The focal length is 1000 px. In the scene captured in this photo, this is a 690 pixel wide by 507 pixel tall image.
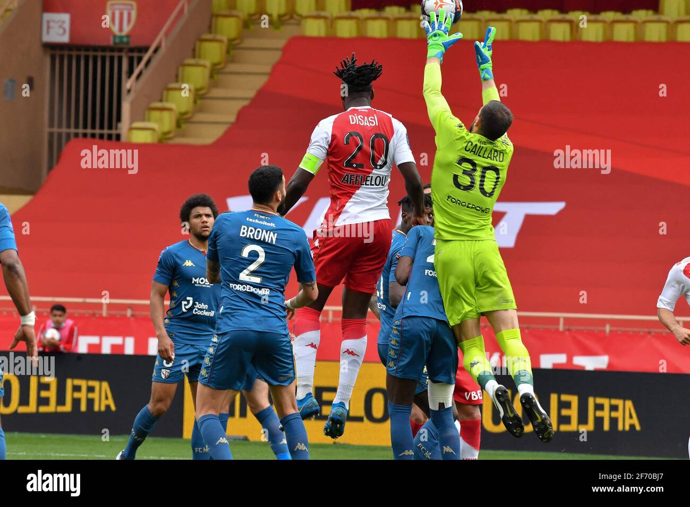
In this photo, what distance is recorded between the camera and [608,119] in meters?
18.6

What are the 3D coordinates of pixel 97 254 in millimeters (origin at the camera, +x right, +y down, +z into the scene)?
(-4464, 14, 17953)

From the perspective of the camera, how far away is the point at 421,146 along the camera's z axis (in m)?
18.1

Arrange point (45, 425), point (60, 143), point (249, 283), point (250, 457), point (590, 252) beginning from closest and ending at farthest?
point (249, 283), point (250, 457), point (45, 425), point (590, 252), point (60, 143)

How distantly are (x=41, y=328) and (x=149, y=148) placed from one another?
5.30 meters

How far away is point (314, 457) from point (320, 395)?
76.6 inches

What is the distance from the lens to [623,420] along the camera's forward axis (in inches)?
508

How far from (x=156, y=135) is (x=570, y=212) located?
796 cm

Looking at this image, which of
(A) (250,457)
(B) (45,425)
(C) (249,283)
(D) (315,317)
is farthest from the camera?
(B) (45,425)

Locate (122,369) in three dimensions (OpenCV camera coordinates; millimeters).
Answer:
(-3057, 1603, 13703)

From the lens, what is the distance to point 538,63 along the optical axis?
19.0 m

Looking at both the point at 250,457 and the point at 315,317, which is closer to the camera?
the point at 315,317

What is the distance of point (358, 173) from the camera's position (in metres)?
7.75

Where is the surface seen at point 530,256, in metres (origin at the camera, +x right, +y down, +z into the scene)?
(3.24, 0.06, 17.41)

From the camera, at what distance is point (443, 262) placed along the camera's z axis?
24.0ft

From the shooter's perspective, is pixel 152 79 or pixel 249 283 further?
pixel 152 79

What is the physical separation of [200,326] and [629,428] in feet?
21.3

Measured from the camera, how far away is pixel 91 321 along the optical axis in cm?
1474

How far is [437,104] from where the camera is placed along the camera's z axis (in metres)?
7.38

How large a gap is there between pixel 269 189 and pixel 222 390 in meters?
1.42

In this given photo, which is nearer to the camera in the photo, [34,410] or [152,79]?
[34,410]

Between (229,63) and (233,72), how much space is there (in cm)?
39

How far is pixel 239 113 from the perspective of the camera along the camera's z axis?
19.4 metres
